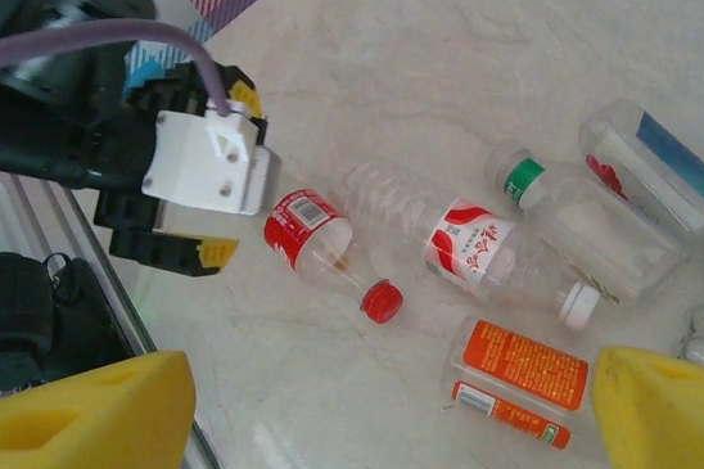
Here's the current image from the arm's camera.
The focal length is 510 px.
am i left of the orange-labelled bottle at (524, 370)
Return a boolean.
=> true
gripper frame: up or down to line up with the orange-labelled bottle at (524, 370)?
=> down
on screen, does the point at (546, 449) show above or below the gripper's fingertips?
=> below
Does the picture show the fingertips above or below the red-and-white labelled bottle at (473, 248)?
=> below
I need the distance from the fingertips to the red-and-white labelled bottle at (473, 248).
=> ~276 millimetres
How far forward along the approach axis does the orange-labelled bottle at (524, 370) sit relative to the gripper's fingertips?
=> ~167 millimetres
